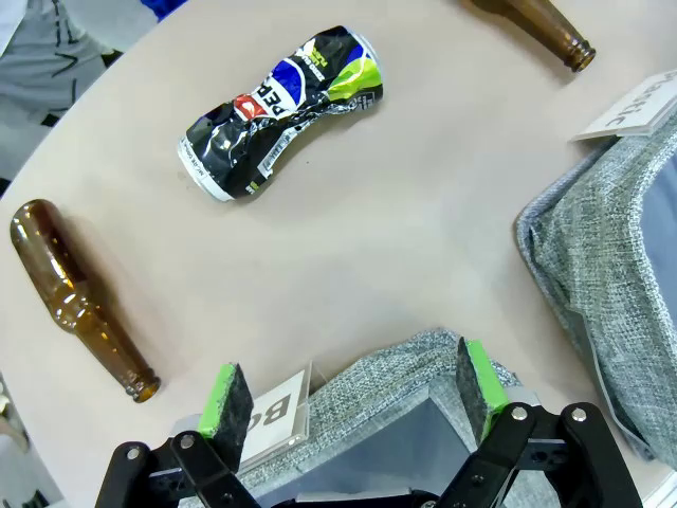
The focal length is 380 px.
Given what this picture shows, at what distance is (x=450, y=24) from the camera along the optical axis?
0.252 m

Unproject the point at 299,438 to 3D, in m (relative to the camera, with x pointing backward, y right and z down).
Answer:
(-0.160, -0.017, 0.080)

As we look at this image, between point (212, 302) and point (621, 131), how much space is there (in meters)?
0.292

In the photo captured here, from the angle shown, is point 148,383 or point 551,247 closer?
point 551,247

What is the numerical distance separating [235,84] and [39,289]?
0.732 feet

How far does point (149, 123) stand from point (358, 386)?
0.864 ft

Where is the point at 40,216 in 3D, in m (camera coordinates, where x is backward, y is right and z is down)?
(-0.246, -0.243, -0.035)

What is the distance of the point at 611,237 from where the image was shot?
130 millimetres

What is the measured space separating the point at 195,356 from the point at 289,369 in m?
0.070

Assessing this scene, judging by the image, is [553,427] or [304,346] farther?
[304,346]

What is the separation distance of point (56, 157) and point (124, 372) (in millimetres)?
235

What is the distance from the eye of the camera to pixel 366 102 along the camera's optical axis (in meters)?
0.230

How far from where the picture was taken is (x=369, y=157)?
9.85 inches

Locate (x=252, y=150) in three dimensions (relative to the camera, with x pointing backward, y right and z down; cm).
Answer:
(-21.9, -5.1, -6.5)

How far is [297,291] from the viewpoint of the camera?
24.8 cm

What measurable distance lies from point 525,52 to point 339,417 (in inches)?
11.10

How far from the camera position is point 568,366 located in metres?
0.216

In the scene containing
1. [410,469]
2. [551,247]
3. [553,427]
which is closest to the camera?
[553,427]

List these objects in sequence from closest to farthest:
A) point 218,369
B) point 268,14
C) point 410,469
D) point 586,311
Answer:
point 586,311 → point 410,469 → point 218,369 → point 268,14

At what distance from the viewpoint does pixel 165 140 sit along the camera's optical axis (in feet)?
0.909

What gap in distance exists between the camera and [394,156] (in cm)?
24.8

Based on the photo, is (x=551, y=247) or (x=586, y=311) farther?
(x=551, y=247)

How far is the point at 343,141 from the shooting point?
0.254 meters
